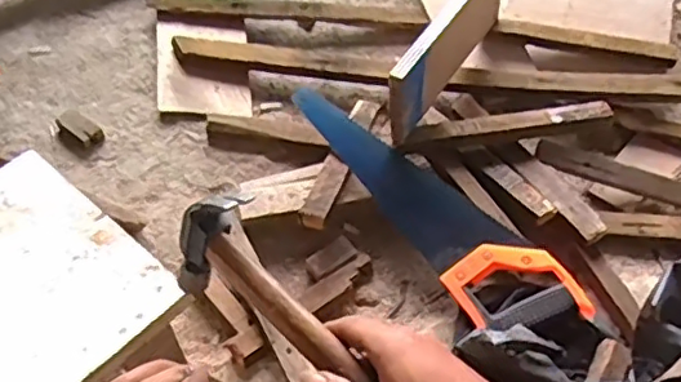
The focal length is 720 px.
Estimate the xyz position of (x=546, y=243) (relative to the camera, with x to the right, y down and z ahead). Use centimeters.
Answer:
(23.7, 6.0, 82.9)

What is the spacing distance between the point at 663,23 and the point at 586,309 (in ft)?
1.526

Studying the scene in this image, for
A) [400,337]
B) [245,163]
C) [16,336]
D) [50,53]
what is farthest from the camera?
[50,53]

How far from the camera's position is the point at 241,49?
1013 millimetres

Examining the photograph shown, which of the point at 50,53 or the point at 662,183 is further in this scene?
the point at 50,53

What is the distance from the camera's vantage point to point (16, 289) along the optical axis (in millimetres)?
560

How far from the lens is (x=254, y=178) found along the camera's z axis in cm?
94.4

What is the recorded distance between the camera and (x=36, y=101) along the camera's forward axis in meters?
1.015

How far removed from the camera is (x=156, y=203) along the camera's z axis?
91.4 centimetres

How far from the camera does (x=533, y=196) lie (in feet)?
2.784

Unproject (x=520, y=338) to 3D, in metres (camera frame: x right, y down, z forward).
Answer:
(0.177, 0.145, 0.707)

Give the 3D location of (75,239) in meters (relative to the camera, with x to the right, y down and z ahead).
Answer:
(-0.216, 0.039, 0.587)

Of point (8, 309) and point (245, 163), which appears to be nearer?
point (8, 309)

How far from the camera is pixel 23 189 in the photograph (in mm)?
619

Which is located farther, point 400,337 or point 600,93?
point 600,93

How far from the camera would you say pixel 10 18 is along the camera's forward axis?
1.118m

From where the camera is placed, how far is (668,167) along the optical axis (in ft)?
3.072

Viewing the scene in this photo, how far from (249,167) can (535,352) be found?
435 mm

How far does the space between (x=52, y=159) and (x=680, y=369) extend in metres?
0.780

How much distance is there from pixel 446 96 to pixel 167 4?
0.450 meters

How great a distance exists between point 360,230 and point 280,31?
1.171 ft

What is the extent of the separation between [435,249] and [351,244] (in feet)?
0.349

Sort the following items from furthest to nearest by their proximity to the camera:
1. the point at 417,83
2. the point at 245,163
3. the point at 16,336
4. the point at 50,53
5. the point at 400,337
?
the point at 50,53
the point at 245,163
the point at 417,83
the point at 16,336
the point at 400,337
